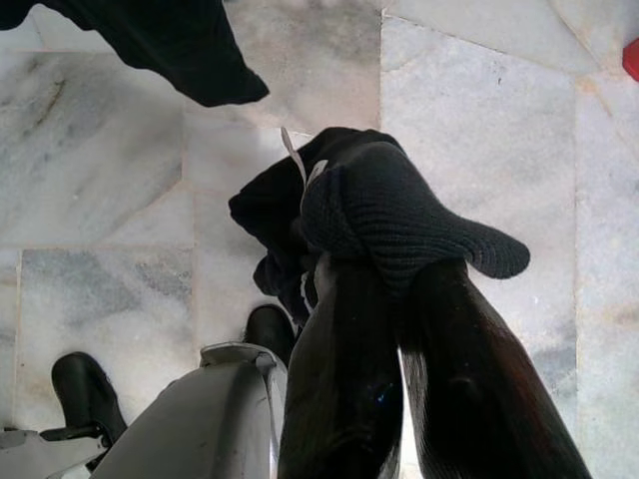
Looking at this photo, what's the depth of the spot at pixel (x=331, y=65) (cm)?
66.9
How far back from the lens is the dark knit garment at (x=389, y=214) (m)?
0.076
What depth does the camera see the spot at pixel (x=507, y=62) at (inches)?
27.2
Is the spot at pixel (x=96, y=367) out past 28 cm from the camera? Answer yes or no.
yes
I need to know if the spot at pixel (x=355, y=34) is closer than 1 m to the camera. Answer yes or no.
yes
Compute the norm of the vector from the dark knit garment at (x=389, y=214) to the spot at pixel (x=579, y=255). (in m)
0.738
